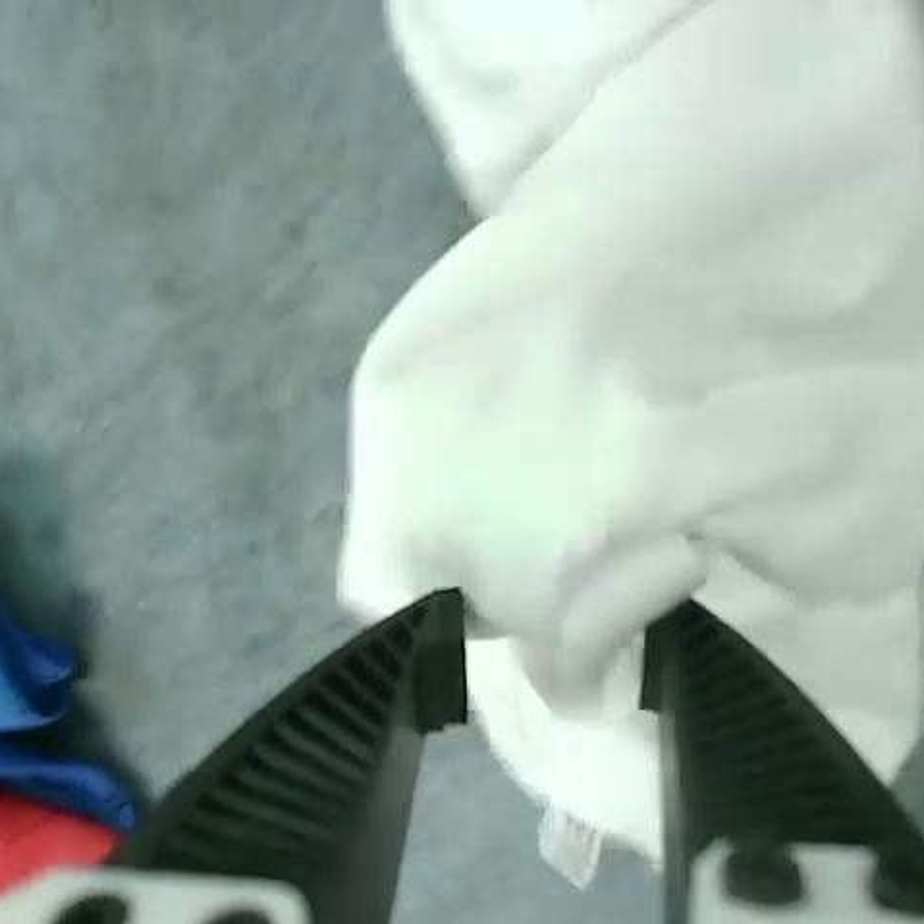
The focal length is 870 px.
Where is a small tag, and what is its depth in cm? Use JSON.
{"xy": [570, 843], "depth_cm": 21.8}
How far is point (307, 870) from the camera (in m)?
0.08
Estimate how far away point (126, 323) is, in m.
0.22
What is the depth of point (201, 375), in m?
0.22
